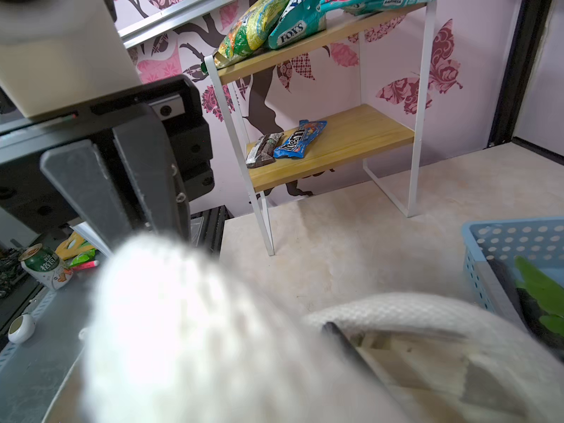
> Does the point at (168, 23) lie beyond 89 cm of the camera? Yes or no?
no
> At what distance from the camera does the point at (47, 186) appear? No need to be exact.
~9 cm
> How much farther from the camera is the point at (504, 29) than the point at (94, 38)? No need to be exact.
~44 cm
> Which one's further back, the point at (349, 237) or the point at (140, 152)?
the point at (349, 237)
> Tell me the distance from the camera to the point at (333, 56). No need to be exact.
~51 cm
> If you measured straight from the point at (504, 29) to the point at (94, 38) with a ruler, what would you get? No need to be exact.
~74 cm
